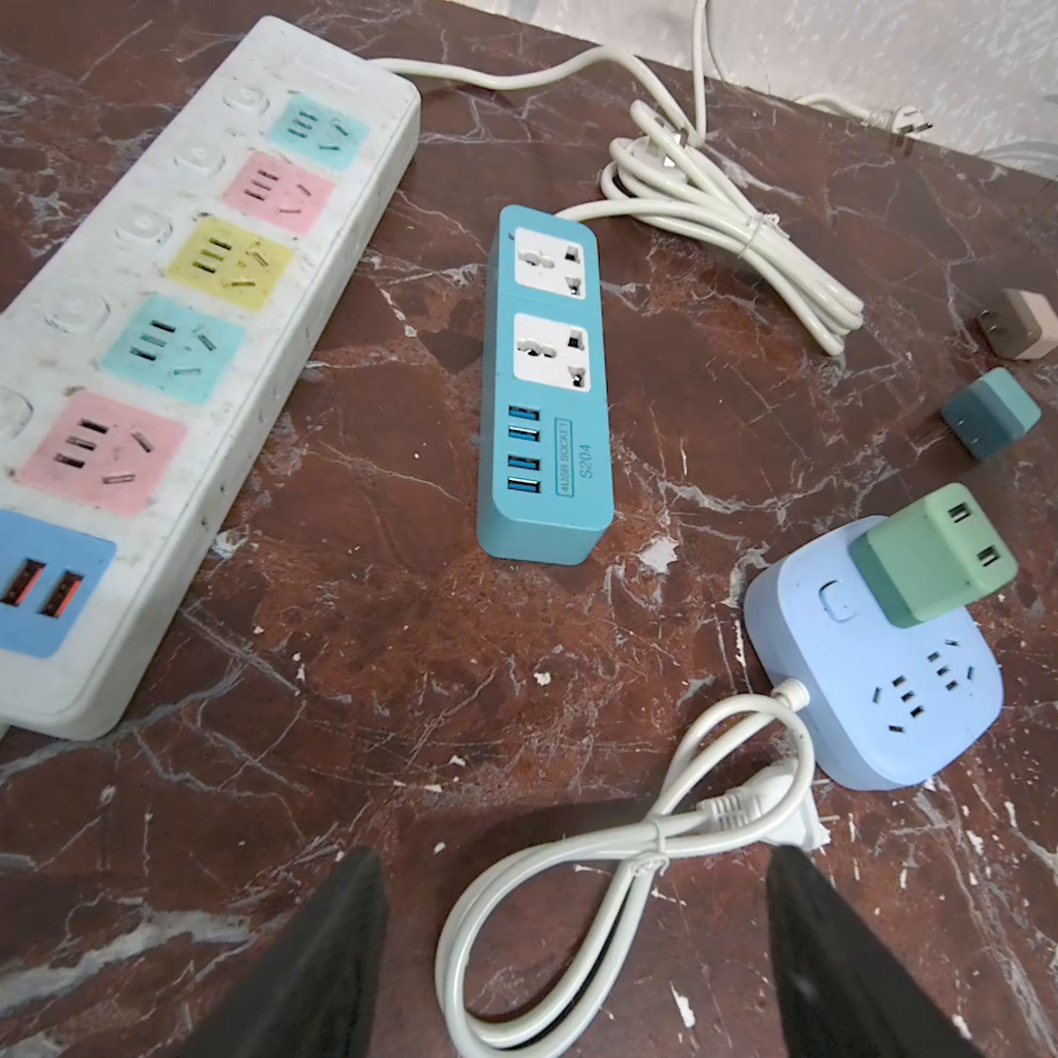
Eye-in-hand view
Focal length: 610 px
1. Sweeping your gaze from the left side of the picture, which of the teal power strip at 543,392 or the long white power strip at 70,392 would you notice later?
the teal power strip
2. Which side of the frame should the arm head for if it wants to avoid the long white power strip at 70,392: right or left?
right
